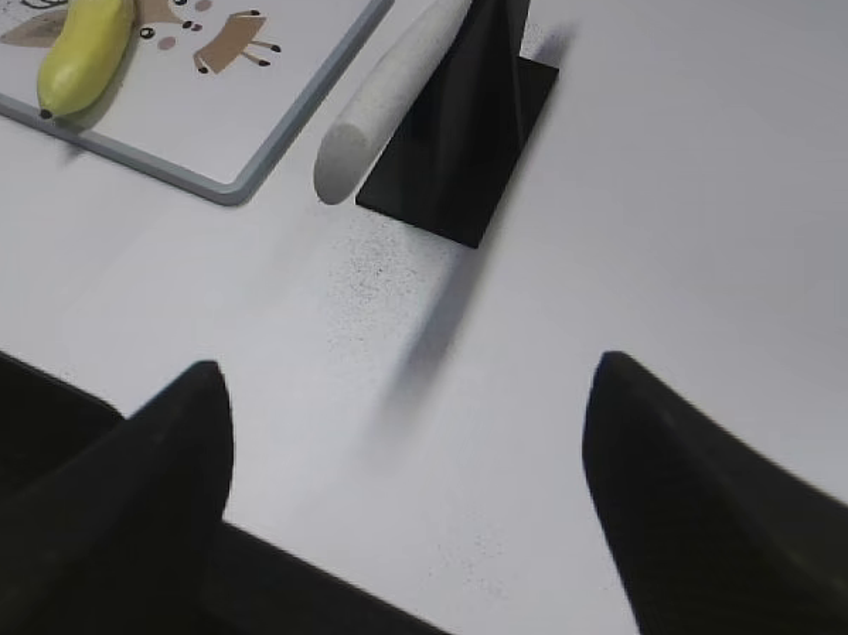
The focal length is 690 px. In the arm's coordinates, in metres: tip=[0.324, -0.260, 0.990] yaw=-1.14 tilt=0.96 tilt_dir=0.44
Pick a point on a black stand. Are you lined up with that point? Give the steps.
Black stand: pixel (440, 176)
Going straight down, the gripper lands at: (416, 575)
Offset right in the image ≈ 0.016 m
Offset up in the image ≈ 0.190 m
Image right, in the arm's axes = (cos(yaw), sin(yaw)) = (cos(-1.14), sin(-1.14)) = (0.418, -0.909)
Image up, in the arm's axes = (-sin(yaw), cos(yaw)) = (0.909, 0.418)
Move = offset right × image right + offset up × image up = 0.016 × (0.418, -0.909) + 0.190 × (0.909, 0.418) = (0.179, 0.065) m
Target = tip + move = (0.324, -0.260) + (0.179, 0.065) = (0.503, -0.195) m
Distance to move = √(0.179² + 0.065²) = 0.190 m
Lined up (within 0.02 m)? 0.190 ≥ 0.02, so no
